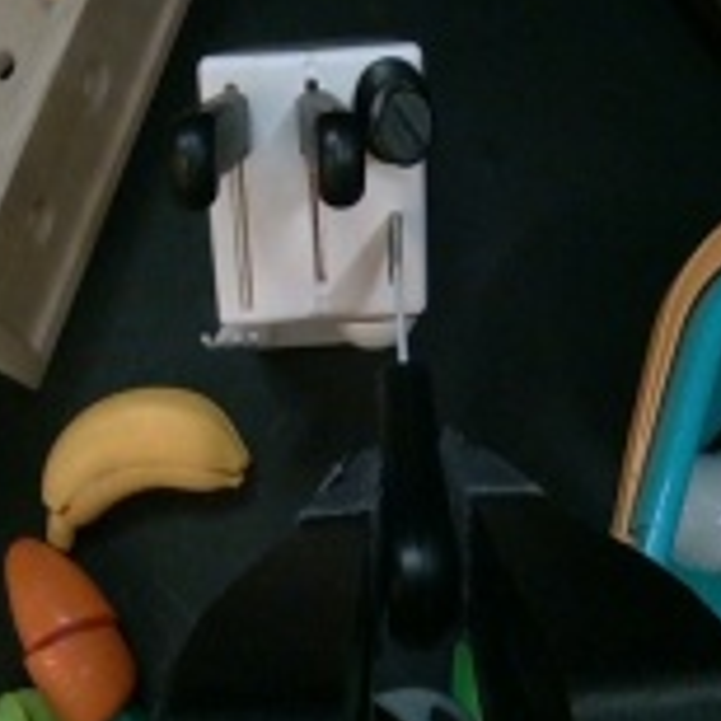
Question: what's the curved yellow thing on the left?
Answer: a banana, maybe a toy one

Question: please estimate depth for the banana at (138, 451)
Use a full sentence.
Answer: The distance from the camera to the banana at (138, 451) comes out to 30.0 centimeters.

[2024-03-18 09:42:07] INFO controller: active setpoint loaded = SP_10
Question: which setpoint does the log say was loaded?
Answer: SP_10

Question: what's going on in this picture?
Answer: a gripper holds a black-handled tool with a thin blade near a white block with slots and other black handles, with a banana and an orange carrot-like item off to the side on a dark surface.

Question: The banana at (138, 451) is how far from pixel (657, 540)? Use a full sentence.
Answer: Taking depth into account, pixel (657, 540) and the banana at (138, 451) are 19.9 centimeters apart.

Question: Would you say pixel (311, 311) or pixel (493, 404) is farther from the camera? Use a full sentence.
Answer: In this photo, of pixel (311, 311) and pixel (493, 404), the more distant one is pixel (493, 404).

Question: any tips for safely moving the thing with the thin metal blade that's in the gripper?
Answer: keep a firm grip on the black handle and keep the blade pointed away from people.

